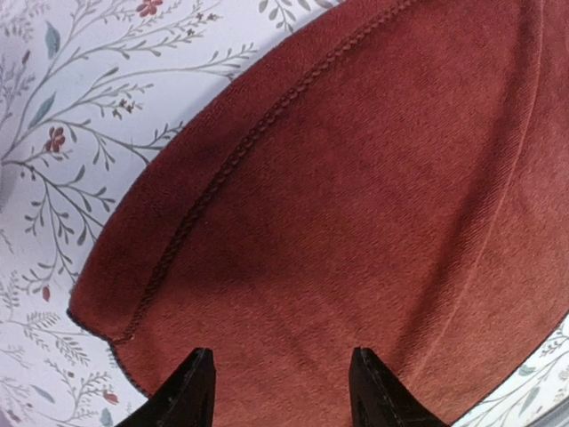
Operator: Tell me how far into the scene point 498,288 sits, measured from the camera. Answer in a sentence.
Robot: The depth is 0.145 m.
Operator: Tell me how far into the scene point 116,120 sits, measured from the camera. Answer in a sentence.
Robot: The depth is 0.135 m.
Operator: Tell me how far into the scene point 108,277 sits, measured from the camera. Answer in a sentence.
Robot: The depth is 0.135 m.
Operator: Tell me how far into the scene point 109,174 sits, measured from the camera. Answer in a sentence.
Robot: The depth is 0.138 m.
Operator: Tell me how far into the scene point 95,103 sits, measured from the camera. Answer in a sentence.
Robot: The depth is 0.134 m.
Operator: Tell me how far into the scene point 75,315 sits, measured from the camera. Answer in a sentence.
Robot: The depth is 0.135 m.
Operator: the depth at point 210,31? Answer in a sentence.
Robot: I'd estimate 0.131 m.
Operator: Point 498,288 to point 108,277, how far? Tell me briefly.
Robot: Straight line: 0.219 m.
